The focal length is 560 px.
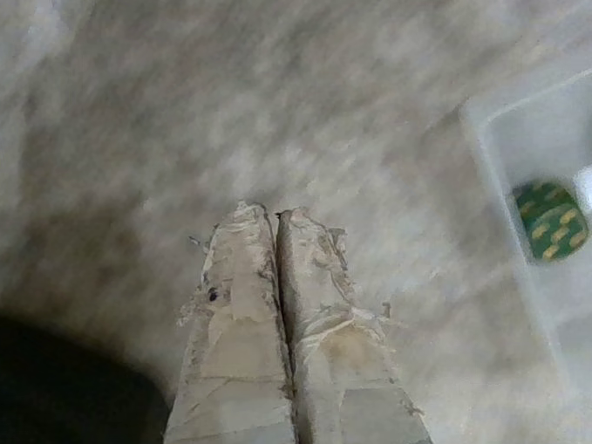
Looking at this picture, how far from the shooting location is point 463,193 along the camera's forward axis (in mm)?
495

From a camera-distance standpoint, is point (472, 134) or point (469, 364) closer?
point (472, 134)

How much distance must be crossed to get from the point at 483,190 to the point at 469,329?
0.450 feet

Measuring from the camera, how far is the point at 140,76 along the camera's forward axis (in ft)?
1.43

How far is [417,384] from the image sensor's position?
57.2 cm

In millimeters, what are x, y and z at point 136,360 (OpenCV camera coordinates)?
(-157, 136, 536)

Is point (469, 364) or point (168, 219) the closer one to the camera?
point (168, 219)

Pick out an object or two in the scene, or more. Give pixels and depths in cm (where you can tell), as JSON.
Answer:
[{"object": "green die", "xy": [550, 222], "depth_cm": 45.4}, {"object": "clear box", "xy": [500, 145]}]

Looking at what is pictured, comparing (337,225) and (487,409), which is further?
(487,409)

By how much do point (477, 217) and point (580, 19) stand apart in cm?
16.2

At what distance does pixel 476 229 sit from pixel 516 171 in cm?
5.7

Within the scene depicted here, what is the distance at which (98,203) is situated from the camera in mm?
472

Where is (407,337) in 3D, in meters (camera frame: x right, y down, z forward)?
(0.104, 0.110, 0.548)

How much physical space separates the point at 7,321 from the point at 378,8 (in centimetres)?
42.4

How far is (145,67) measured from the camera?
0.43 metres

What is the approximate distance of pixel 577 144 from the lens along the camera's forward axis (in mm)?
485

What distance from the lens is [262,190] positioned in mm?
479

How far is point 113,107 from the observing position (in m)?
0.44
